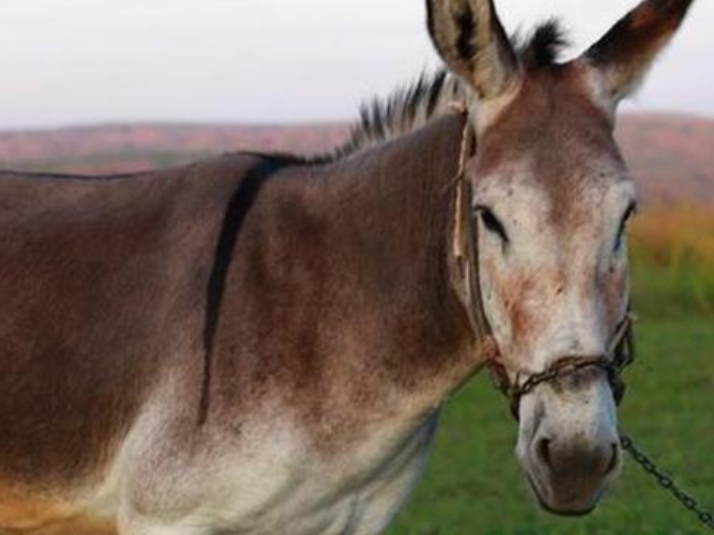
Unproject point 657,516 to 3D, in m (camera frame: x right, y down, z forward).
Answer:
(1.89, 1.57, 11.54)

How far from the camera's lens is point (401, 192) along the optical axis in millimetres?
5187

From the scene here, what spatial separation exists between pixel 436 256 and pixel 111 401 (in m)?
1.03

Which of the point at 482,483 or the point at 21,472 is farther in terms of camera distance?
the point at 482,483

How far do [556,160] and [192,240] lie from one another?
1.28 metres

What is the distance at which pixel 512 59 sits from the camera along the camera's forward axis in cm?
474

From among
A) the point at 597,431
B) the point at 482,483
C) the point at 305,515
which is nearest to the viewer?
the point at 597,431

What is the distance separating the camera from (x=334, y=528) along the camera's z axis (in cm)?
520

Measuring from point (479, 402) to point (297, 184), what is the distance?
1282 centimetres

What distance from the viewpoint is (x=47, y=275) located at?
5556mm

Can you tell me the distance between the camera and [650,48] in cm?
483

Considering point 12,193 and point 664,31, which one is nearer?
point 664,31

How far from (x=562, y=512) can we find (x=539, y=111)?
101 centimetres

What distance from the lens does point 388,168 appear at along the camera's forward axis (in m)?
5.26

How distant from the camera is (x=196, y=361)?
16.8ft

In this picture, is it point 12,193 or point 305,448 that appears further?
point 12,193

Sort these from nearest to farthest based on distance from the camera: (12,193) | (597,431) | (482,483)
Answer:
(597,431) → (12,193) → (482,483)

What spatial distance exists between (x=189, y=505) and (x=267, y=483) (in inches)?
8.7

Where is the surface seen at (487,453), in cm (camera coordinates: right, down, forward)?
(104, 149, 1459)

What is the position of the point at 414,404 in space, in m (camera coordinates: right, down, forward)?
(0.16, 0.38, 5.11)

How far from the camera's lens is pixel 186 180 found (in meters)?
5.53

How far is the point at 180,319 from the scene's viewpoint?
204 inches

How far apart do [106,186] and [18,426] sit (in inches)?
34.2
